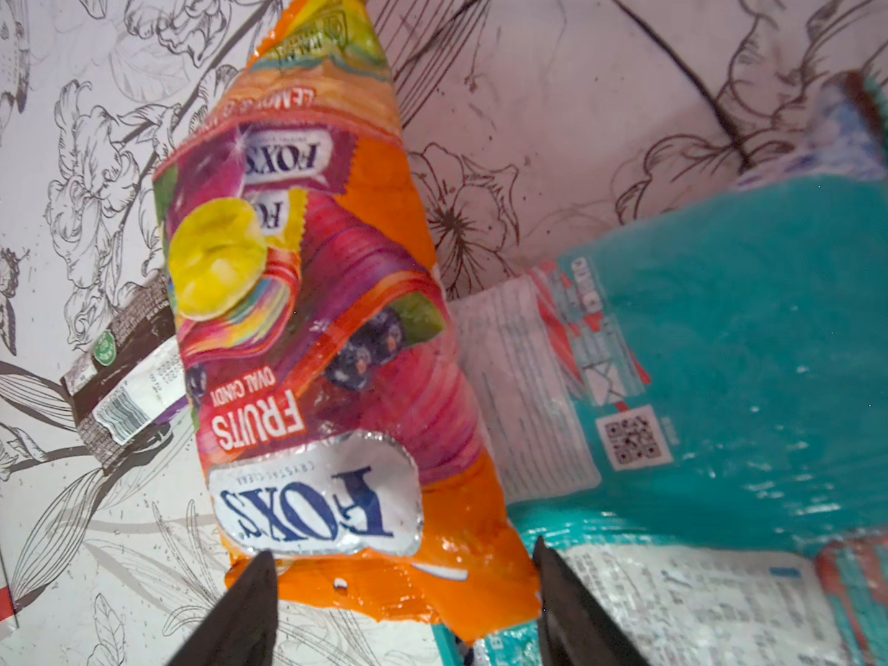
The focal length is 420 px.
Query: A list of the two items meant to run from right to left was accidentally written left to right. Which item heads that mistaken list, the teal packet at (x=752, y=347) or the dark brown bar at (x=120, y=387)?
Result: the dark brown bar
Query: A list sorted from nearest to farthest from the camera puts the dark brown bar at (x=120, y=387) before the teal packet at (x=752, y=347). Is that order correct or wrong?
Result: wrong
Query: If the image is split into two equal columns numbered 0 and 1 from the right, which holds the teal packet at (x=752, y=347), column 0 or column 1?
Result: column 0
Query: If both were the same real size, which would look bigger in the photo: the teal packet at (x=752, y=347) or the dark brown bar at (x=120, y=387)?
Result: the teal packet
